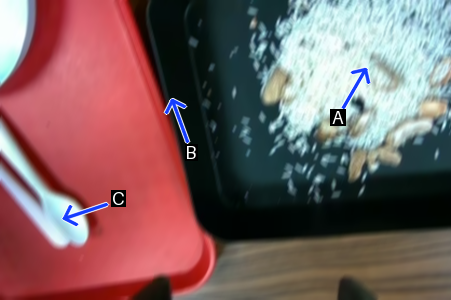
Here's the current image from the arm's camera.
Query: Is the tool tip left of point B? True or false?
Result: false
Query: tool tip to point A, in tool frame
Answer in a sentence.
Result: I'd say 3.0 inches to the right, 1.2 inches up and 6.8 inches forward.
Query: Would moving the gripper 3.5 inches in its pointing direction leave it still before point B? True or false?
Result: true
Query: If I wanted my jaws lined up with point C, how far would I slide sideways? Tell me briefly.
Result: Just about 6.8 inches to the left.
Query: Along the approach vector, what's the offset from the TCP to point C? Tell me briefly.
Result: 7.7 inches or so.
